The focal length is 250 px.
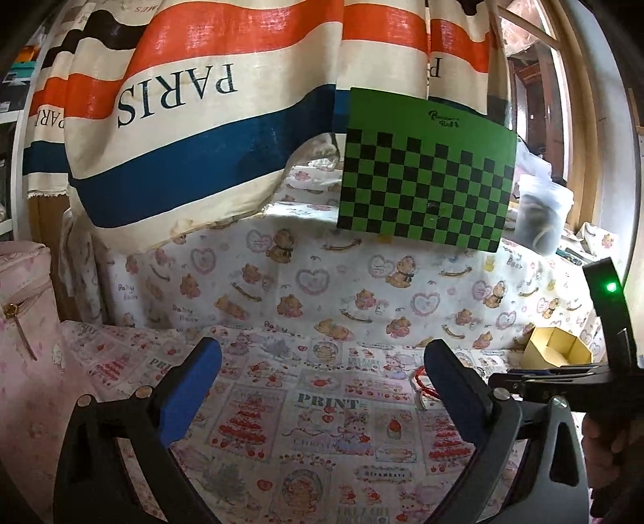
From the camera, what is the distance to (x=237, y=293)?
287mm

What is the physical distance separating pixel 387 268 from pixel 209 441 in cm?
23.7

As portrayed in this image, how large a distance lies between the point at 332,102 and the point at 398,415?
292 millimetres

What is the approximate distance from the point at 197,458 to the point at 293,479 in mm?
74

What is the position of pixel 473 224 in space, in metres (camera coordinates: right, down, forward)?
(0.150, -0.044, 0.206)

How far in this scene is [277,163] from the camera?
0.794 feet

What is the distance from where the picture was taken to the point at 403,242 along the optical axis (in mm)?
243

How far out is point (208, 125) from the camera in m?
0.186

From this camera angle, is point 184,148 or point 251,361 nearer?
point 184,148

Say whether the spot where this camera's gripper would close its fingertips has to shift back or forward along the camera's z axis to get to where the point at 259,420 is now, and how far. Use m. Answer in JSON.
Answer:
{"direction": "forward", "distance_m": 0.045}

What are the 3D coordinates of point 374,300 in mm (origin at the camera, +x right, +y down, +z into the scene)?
(61, 34, 271)

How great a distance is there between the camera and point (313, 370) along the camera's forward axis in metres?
0.240

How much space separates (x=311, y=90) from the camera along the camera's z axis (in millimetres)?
189

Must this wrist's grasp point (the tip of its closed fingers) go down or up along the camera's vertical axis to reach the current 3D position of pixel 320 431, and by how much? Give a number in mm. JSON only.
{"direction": "down", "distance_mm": 96}

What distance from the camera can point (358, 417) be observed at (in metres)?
0.184

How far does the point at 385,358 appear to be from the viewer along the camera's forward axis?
0.867 ft

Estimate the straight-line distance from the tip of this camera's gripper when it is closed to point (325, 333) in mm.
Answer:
169

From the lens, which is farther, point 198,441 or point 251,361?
point 251,361

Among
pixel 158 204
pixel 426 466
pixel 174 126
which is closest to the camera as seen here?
pixel 426 466

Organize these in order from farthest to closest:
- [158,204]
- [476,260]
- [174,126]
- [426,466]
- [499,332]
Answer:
[499,332], [476,260], [158,204], [174,126], [426,466]

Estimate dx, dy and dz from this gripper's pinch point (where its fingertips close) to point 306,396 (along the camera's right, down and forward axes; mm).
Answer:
(-12, 80, 74)

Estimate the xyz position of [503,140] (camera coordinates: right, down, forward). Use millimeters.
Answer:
(177, -125, 166)

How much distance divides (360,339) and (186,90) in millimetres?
327

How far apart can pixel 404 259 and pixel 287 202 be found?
172 mm

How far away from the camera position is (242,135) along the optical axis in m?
0.211

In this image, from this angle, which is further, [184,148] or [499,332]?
[499,332]

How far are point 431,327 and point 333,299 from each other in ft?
0.423
